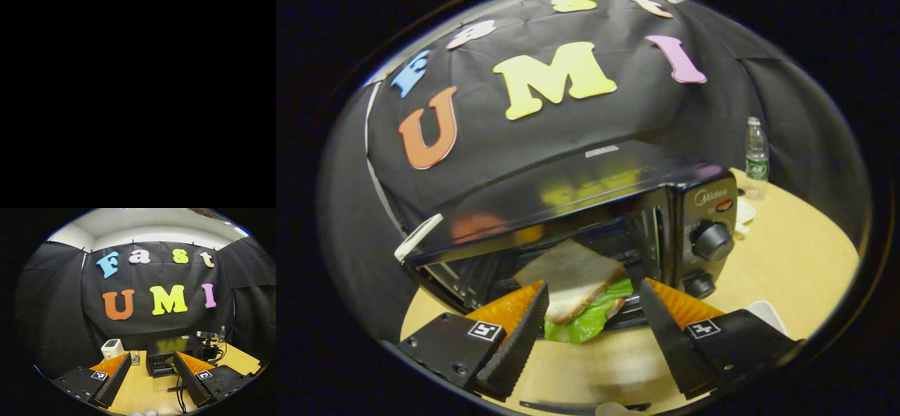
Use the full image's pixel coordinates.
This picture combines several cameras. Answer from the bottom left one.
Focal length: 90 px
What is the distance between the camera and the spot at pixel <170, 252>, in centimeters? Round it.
74 centimeters
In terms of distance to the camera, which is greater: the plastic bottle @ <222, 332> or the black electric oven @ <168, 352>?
The plastic bottle
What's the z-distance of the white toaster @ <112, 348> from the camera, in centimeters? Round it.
52 centimeters
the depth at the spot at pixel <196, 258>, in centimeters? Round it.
72 centimeters
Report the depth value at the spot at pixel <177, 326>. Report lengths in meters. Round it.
0.72 meters
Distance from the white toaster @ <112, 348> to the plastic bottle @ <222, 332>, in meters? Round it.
0.77 meters
